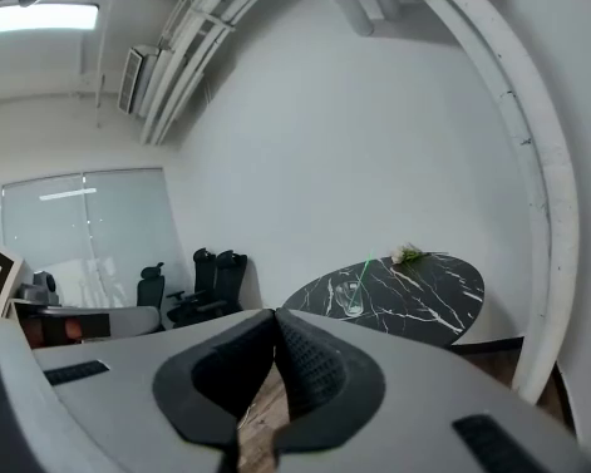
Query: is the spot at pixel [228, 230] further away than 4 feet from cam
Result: yes
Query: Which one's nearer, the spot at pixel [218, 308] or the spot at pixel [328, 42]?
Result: the spot at pixel [328, 42]
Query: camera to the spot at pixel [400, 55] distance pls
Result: 2.4 feet
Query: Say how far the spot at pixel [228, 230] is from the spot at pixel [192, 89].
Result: 5.7 feet
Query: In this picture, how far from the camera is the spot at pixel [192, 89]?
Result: 5.3 feet
